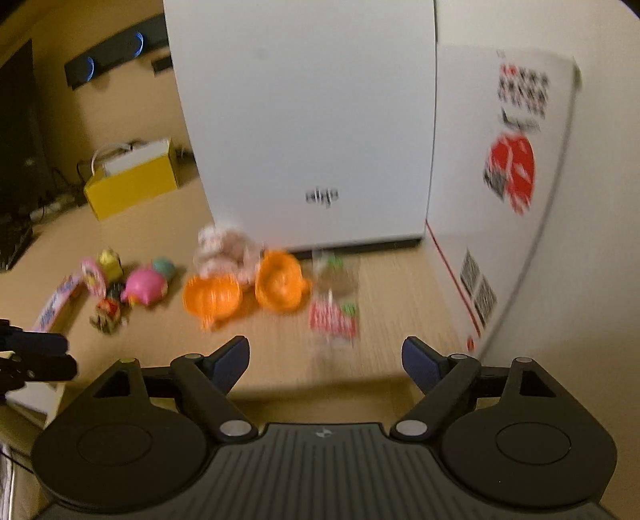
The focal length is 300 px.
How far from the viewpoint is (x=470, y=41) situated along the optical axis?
0.427 ft

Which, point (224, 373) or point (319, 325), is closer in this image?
point (224, 373)

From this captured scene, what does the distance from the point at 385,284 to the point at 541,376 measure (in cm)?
21.2

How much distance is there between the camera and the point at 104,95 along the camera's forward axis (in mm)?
449

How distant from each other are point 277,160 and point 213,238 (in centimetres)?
8.6

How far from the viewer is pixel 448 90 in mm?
169

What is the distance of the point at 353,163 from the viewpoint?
0.654 ft

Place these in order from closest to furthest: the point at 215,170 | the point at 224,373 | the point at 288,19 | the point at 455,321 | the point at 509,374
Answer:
the point at 509,374 → the point at 224,373 → the point at 288,19 → the point at 215,170 → the point at 455,321

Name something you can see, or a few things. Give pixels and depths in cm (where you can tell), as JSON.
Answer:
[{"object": "yellow box", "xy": [132, 184], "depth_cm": 46.2}, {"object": "crumpled tissue", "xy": [223, 249], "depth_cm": 23.5}, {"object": "white case", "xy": [304, 120], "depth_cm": 17.6}, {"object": "clear sweet packet", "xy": [334, 300]}, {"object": "desk", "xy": [380, 319], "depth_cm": 24.9}, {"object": "pink pack", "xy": [56, 304]}]

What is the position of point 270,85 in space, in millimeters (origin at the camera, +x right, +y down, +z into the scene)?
(-34, -113, 158)

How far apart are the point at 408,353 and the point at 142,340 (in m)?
0.26

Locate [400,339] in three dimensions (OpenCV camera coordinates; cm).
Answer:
(6.1, 5.8, 23.3)

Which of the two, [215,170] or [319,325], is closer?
[215,170]

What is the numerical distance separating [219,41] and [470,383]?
209 millimetres

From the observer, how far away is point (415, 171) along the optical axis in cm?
21.2

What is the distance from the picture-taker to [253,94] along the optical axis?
0.526 ft

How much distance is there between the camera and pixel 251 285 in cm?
27.9

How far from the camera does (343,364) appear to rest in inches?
8.68
